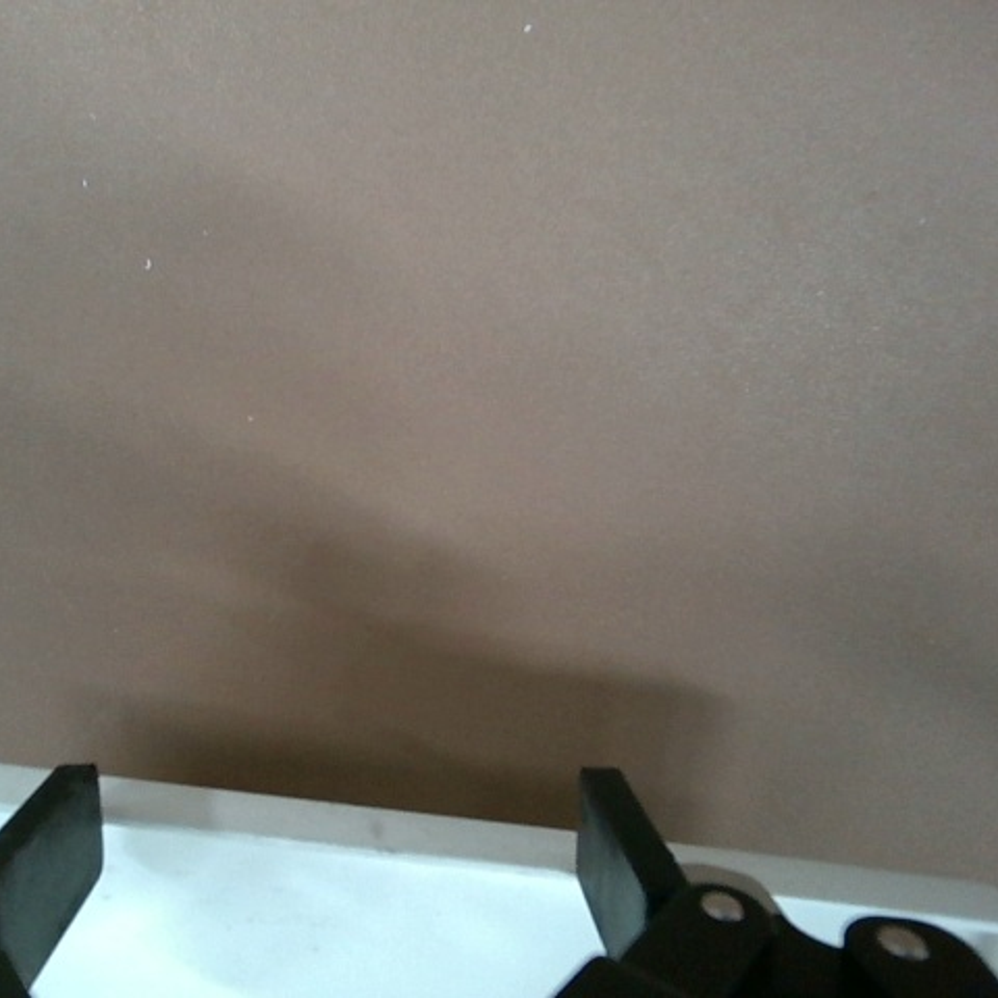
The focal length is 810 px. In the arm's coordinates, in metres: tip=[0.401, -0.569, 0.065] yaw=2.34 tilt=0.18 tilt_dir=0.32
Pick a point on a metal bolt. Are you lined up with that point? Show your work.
Metal bolt: pixel (897, 940)
Spot straight below the gripper: (338, 812)
Gap right in the picture ~ 0.076 m
Gap up in the picture ~ 0.027 m (as if seen from straight overhead; perspective puts the point's pixel below the landing spot)
Picture right, in the arm's axes = (cos(yaw), sin(yaw)) = (cos(2.34), sin(2.34)) = (-0.696, 0.718)
Picture up, in the arm's axes = (-sin(yaw), cos(yaw)) = (-0.718, -0.696)
Move = gap right * picture right + gap up * picture up = 0.076 * (-0.696, 0.718) + 0.027 * (-0.718, -0.696) = (-0.072, 0.036) m
Goal = tip + move = (0.401, -0.569) + (-0.072, 0.036) = (0.329, -0.533) m
Length of the move = sqrt((-0.072)**2 + 0.036**2) = 0.080 m
Lined up (within 0.02 m)? 0.080 >= 0.02, so no
